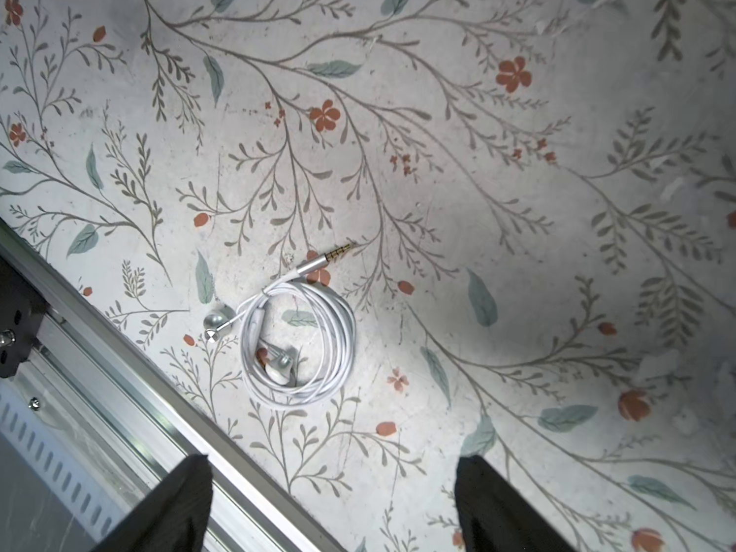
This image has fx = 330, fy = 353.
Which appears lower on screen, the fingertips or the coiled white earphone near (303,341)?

the fingertips

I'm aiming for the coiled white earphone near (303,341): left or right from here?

left

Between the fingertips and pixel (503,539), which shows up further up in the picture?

the fingertips

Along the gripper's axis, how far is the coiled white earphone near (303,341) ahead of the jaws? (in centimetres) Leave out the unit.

9.3

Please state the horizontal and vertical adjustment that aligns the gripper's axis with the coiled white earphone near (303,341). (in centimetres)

2.1 left, 2.5 down

